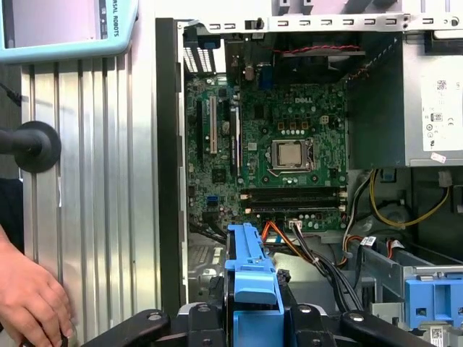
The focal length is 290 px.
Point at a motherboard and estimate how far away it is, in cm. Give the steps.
Pixel: (265, 150)
Endpoints: (263, 223), (267, 88)
Size in the image = sqrt((267 - 263)**2 + (223 - 88)**2) = 135 px
Physical size ~ 20.5 cm
Distance from the camera = focal length * physical size / size in the image = 290 * 20.5 / 135 = 44.0 cm
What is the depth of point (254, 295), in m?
0.120
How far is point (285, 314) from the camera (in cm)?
12.0
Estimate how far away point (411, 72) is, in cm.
29.9
